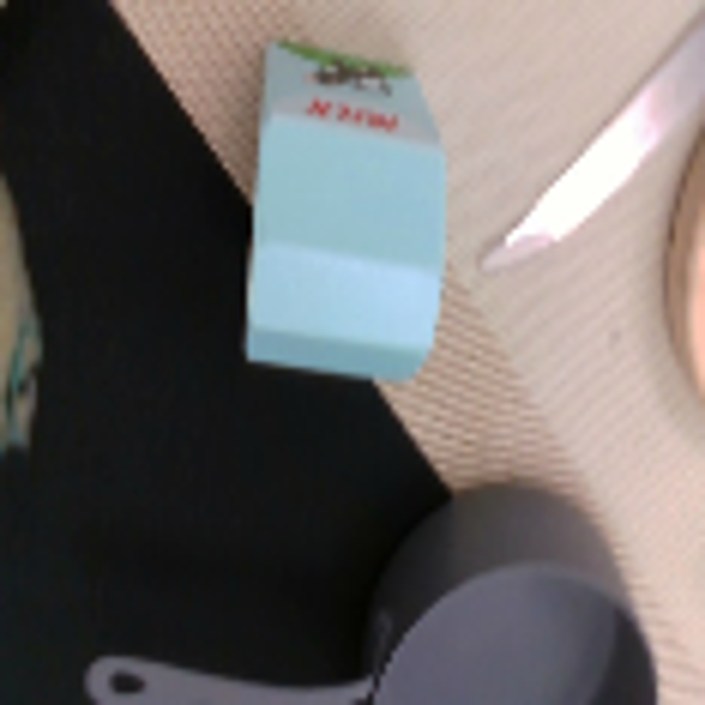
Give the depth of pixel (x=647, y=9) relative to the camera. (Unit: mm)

233 mm

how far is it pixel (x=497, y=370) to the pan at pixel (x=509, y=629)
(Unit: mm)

92 mm

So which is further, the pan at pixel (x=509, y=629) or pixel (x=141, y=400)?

the pan at pixel (x=509, y=629)

